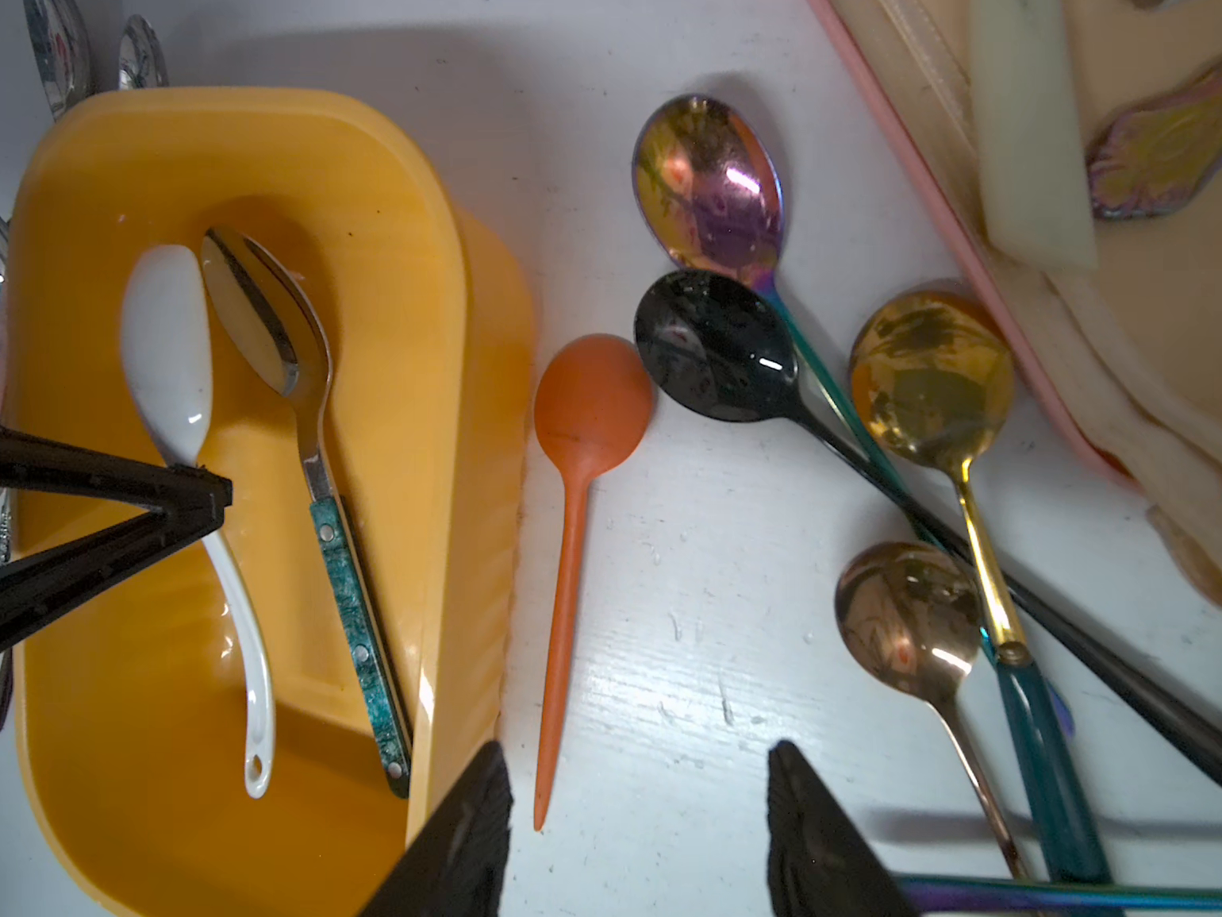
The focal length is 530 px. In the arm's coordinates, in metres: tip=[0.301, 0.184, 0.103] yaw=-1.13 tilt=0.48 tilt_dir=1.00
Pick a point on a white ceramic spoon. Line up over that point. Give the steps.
White ceramic spoon: pixel (170, 348)
Spot straight below the gripper: (700, 606)
Error right in the picture ≈ -0.145 m
Error up in the picture ≈ 0.077 m
Picture right, in the arm's axes = (cos(yaw), sin(yaw)) = (cos(-1.13), sin(-1.13)) = (0.427, -0.904)
Picture up, in the arm's axes = (-sin(yaw), cos(yaw)) = (0.904, 0.427)
Move = error right · picture right + error up · picture up = -0.145 · (0.427, -0.904) + 0.077 · (0.904, 0.427) = (0.008, 0.164) m
New position = tip + move = (0.301, 0.184) + (0.008, 0.164) = (0.309, 0.348) m
Distance to move = √(0.008² + 0.164²) = 0.164 m
Lined up before moving (within 0.02 m)? 0.164 ≥ 0.02, so no
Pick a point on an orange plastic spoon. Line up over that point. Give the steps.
Orange plastic spoon: pixel (586, 405)
Spot straight below the gripper: (700, 606)
Error right in the picture ≈ -0.035 m
Error up in the picture ≈ 0.063 m
Picture right, in the arm's axes = (cos(yaw), sin(yaw)) = (cos(-1.13), sin(-1.13)) = (0.427, -0.904)
Picture up, in the arm's axes = (-sin(yaw), cos(yaw)) = (0.904, 0.427)
Move = error right · picture right + error up · picture up = -0.035 · (0.427, -0.904) + 0.063 · (0.904, 0.427) = (0.042, 0.059) m
New position = tip + move = (0.301, 0.184) + (0.042, 0.059) = (0.343, 0.243) m
Distance to move = √(0.042² + 0.059²) = 0.072 m
Lined up before moving (within 0.02 m)? 0.072 ≥ 0.02, so no
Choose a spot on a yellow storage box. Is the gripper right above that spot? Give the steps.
Yellow storage box: pixel (394, 263)
Spot straight below the gripper: (700, 606)
Error right in the picture ≈ -0.115 m
Error up in the picture ≈ 0.114 m
Picture right, in the arm's axes = (cos(yaw), sin(yaw)) = (cos(-1.13), sin(-1.13)) = (0.427, -0.904)
Picture up, in the arm's axes = (-sin(yaw), cos(yaw)) = (0.904, 0.427)
Move = error right · picture right + error up · picture up = -0.115 · (0.427, -0.904) + 0.114 · (0.904, 0.427) = (0.054, 0.153) m
New position = tip + move = (0.301, 0.184) + (0.054, 0.153) = (0.355, 0.337) m
Distance to move = √(0.054² + 0.153²) = 0.162 m
Lined up (within 0.02 m)? 0.162 ≥ 0.02, so no
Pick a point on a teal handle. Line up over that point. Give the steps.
Teal handle: pixel (273, 320)
Spot straight below the gripper: (700, 606)
Error right in the picture ≈ -0.155 m
Error up in the picture ≈ 0.093 m
Picture right, in the arm's axes = (cos(yaw), sin(yaw)) = (cos(-1.13), sin(-1.13)) = (0.427, -0.904)
Picture up, in the arm's axes = (-sin(yaw), cos(yaw)) = (0.904, 0.427)
Move = error right · picture right + error up · picture up = -0.155 · (0.427, -0.904) + 0.093 · (0.904, 0.427) = (0.018, 0.180) m
New position = tip + move = (0.301, 0.184) + (0.018, 0.180) = (0.319, 0.364) m
Distance to move = √(0.018² + 0.180²) = 0.181 m
Lined up before moving (within 0.02 m)? 0.181 ≥ 0.02, so no
